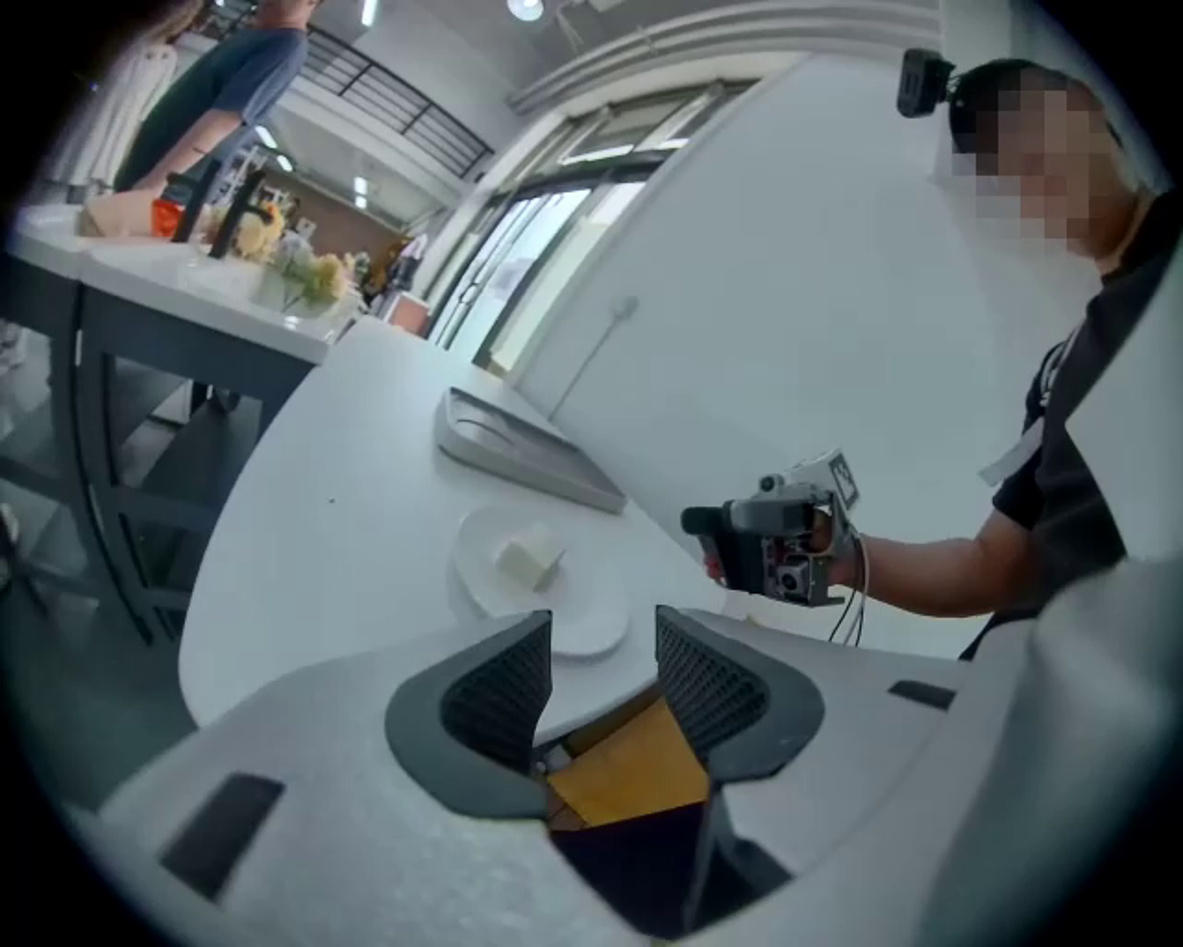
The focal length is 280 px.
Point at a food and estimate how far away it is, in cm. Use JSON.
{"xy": [531, 553], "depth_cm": 21.6}
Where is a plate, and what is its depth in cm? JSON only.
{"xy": [585, 592], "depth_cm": 24.7}
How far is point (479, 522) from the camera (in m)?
0.24
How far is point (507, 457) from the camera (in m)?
0.33
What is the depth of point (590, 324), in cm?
104.5
